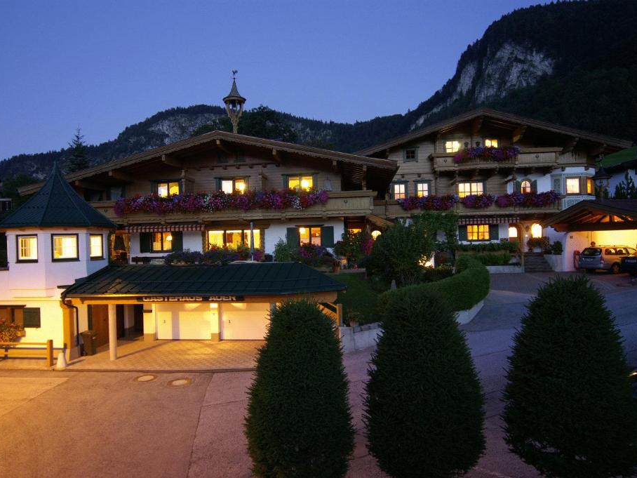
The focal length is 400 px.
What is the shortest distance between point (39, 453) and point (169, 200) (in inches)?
696

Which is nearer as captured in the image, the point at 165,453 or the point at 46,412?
the point at 165,453

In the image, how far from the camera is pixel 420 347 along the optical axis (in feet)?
18.7

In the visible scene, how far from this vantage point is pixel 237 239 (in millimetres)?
25737

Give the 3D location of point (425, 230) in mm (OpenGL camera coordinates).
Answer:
(5224, 415, -19907)

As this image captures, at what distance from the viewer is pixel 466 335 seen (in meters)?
14.7

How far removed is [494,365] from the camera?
1170 centimetres

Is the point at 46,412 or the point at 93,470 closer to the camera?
the point at 93,470

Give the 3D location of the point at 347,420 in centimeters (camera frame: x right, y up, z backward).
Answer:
(43, -272, -605)

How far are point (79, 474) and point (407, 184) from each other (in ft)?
97.9

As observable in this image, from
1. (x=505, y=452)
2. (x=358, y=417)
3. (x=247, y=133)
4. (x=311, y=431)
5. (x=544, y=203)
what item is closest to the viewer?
(x=311, y=431)

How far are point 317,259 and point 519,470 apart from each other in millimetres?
15607

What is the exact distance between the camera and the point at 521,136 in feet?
108

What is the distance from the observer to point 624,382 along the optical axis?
5625 millimetres

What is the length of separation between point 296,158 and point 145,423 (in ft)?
62.1

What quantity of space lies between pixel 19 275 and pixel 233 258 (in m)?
8.52

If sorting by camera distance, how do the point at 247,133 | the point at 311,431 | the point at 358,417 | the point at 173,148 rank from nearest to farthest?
the point at 311,431
the point at 358,417
the point at 173,148
the point at 247,133

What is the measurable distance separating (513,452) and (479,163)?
2871 cm

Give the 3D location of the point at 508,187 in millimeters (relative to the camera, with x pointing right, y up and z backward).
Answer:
(15118, 4147, -32630)

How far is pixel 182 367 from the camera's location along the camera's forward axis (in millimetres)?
13864

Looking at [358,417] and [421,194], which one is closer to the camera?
[358,417]

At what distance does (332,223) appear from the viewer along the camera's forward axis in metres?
24.2

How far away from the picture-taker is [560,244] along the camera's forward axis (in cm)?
2814
